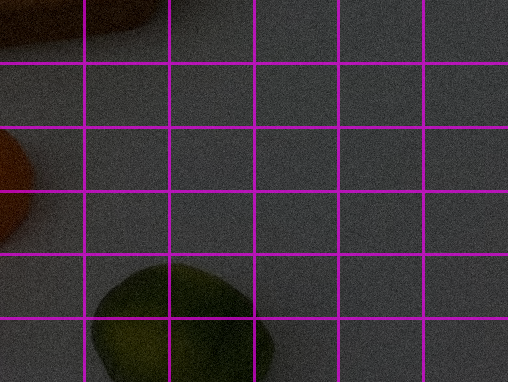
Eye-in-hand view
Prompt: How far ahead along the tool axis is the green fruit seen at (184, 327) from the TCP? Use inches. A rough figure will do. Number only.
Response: 7

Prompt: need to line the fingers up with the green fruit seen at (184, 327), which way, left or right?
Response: left

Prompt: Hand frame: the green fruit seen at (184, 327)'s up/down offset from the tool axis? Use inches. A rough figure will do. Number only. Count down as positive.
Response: 6

